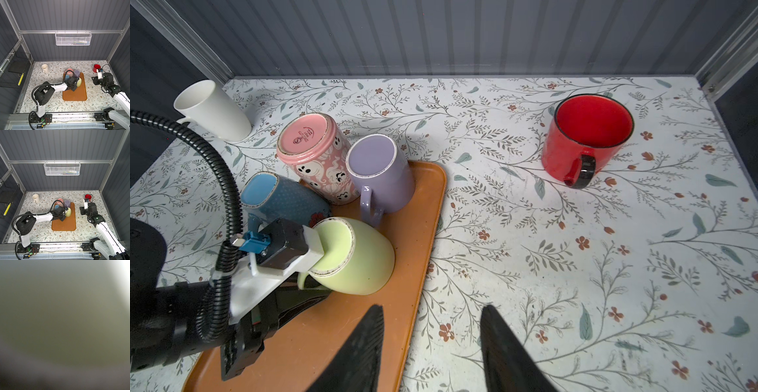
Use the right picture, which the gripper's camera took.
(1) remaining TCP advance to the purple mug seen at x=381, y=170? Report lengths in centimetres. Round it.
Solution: Roughly 21cm ahead of the tips.
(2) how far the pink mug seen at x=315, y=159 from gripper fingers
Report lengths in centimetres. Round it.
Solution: 26cm from the fingertips.
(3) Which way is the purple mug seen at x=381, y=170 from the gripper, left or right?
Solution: That's left.
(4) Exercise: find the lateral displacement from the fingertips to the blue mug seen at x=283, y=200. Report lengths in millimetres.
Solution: Roughly 191mm to the left.
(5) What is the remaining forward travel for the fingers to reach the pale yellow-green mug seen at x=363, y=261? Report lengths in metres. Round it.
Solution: 0.12m in the pointing direction.
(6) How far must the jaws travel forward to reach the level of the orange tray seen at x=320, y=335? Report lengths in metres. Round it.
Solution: 0.11m ahead.
